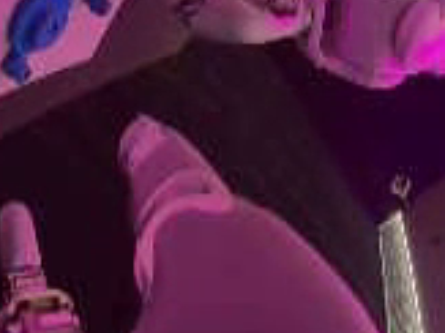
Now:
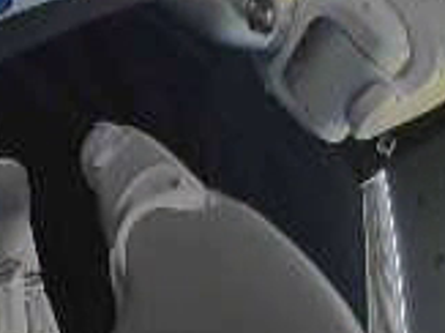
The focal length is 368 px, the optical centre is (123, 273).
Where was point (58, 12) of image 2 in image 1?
[76, 77]
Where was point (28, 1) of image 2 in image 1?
[46, 70]
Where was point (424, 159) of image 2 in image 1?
[439, 198]
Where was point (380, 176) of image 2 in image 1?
[397, 217]
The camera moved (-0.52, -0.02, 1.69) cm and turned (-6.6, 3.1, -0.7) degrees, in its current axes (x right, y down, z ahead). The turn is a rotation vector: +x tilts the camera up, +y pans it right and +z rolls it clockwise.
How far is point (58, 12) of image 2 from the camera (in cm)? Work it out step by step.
Match in image 1: (76, 77)
Lens distortion: too large to triangulate
Depth ≈ 41.1 cm
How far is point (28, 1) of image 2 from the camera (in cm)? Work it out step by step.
Match in image 1: (46, 70)
Lens distortion: too large to triangulate
Depth ≈ 31.1 cm
